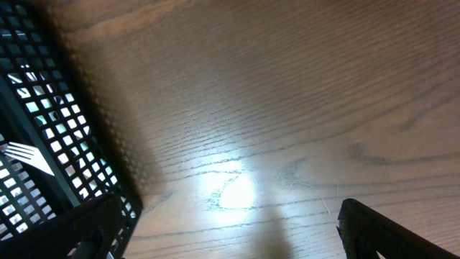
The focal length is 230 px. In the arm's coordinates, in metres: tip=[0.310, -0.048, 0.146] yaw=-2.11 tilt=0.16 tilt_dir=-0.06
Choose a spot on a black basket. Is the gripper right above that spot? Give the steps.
Black basket: at (48, 121)
Spot straight below the gripper: (239, 118)
Gap right in the image: about -0.161 m
Gap up in the image: about 0.008 m
Image right, in the arm's axes = (cos(yaw), sin(yaw)) = (cos(-2.11), sin(-2.11)) = (-0.513, -0.858)
Image up, in the arm's axes = (-sin(yaw), cos(yaw)) = (0.858, -0.513)
Move = gap right * image right + gap up * image up = -0.161 * (-0.513, -0.858) + 0.008 * (0.858, -0.513) = (0.089, 0.134) m
New position = tip + move = (0.310, -0.048) + (0.089, 0.134) = (0.399, 0.086) m
Distance to move = sqrt(0.089^2 + 0.134^2) = 0.161 m
Lined up (within 0.02 m)? 0.161 >= 0.02, so no
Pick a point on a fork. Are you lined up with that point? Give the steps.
Fork: at (24, 153)
Spot straight below the gripper: (239, 118)
Gap right in the image: about -0.241 m
Gap up in the image: about -0.043 m
Image right, in the arm's axes = (cos(yaw), sin(yaw)) = (cos(-2.11), sin(-2.11)) = (-0.513, -0.858)
Image up, in the arm's axes = (-sin(yaw), cos(yaw)) = (0.858, -0.513)
Move = gap right * image right + gap up * image up = -0.241 * (-0.513, -0.858) + (-0.043) * (0.858, -0.513) = (0.087, 0.229) m
New position = tip + move = (0.310, -0.048) + (0.087, 0.229) = (0.397, 0.181) m
Distance to move = sqrt(0.087^2 + 0.229^2) = 0.245 m
Lined up (within 0.02 m)? 0.245 >= 0.02, so no
